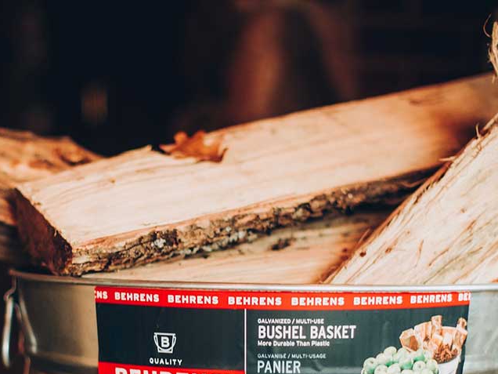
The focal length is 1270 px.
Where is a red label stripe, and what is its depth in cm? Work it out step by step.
Pixel: (278, 298)
Endpoints: (95, 295), (470, 301)
Apparent span = sqrt((470 - 95)^2 + (301 - 295)^2) = 375 px
Actual span ≈ 28.5 cm
Depth = focal length * actual span / apparent span = 1270 * 28.5 / 375 = 96.5 cm
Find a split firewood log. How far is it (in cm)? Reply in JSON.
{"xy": [249, 178], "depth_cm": 110.0}
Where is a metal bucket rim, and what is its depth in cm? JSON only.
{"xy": [247, 288], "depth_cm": 96.4}
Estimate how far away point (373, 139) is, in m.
1.16
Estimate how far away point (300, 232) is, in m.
1.13
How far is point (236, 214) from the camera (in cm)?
105.6
